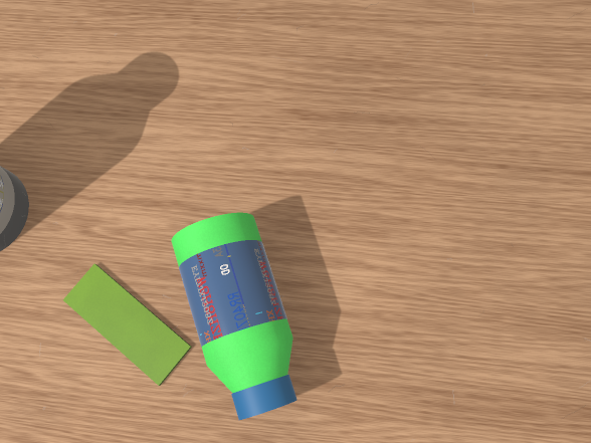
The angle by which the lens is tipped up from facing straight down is 15°.
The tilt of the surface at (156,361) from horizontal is 0°.
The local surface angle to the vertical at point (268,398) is 74°.
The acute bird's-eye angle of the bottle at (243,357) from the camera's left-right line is 72°.
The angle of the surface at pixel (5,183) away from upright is 1°.
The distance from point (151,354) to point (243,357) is 70mm.
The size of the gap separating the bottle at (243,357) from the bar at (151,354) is 16mm.
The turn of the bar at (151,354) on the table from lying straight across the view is 39°.
